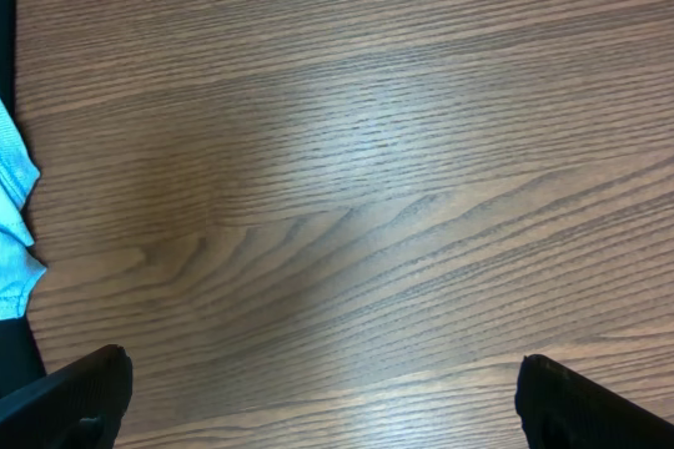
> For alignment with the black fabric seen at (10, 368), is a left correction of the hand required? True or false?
true
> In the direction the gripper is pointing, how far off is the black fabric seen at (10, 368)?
~112 mm
